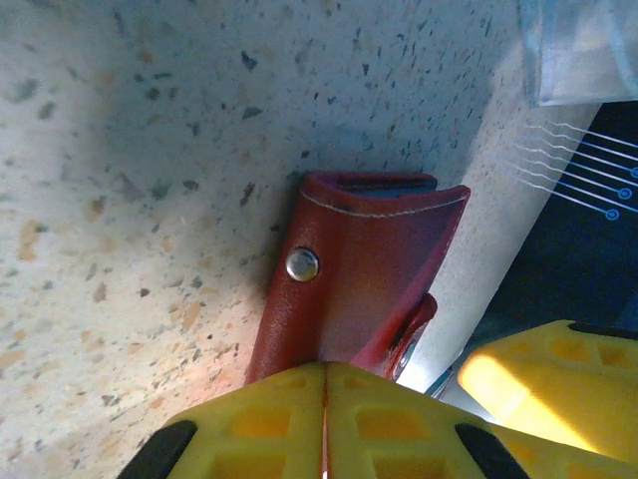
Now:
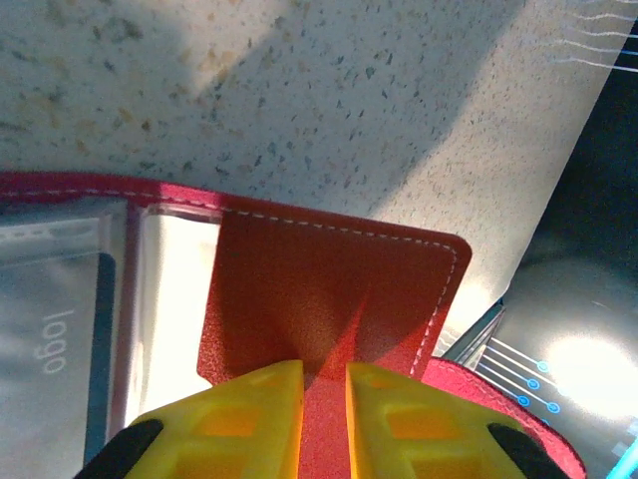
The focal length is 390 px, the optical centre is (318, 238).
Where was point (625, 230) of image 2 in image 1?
[554, 316]
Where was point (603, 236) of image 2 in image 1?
[538, 319]
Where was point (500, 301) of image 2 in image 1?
[450, 368]
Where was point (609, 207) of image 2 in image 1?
[544, 296]
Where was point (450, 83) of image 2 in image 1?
[502, 185]
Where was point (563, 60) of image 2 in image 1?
[538, 181]
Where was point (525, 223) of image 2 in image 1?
[487, 297]
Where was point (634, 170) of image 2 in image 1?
[563, 270]
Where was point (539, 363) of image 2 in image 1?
hidden
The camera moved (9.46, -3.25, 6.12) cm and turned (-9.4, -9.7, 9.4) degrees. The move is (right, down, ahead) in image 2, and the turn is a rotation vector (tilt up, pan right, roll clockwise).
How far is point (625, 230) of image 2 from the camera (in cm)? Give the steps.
Match in image 1: (554, 316)
Lens distortion: small
With the camera's turn undone = (554, 316) rotated by (9.4, 9.7, -9.4) degrees = (657, 207)
Parallax in x = 657 - 625 = 32 px
Pixels from centre = 657 - 318 = 339 px
Depth = (focal length * move right - pixels from centre * move ahead) / parallax = (390 * 9.46 - 339 * 6.12) / 32 = (3689.4 - 2074.68) / 32 = 1614.72 / 32 = 50.5 cm
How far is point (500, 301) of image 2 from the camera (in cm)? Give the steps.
Match in image 1: (450, 368)
Lens distortion: small
With the camera's turn undone = (450, 368) rotated by (9.4, 9.7, -9.4) degrees = (538, 278)
Parallax in x = 538 - 500 = 38 px
Pixels from centre = 538 - 318 = 220 px
Depth = (focal length * move right - pixels from centre * move ahead) / parallax = (390 * 9.46 - 220 * 6.12) / 38 = (3689.4 - 1346.4) / 38 = 2343 / 38 = 61.7 cm
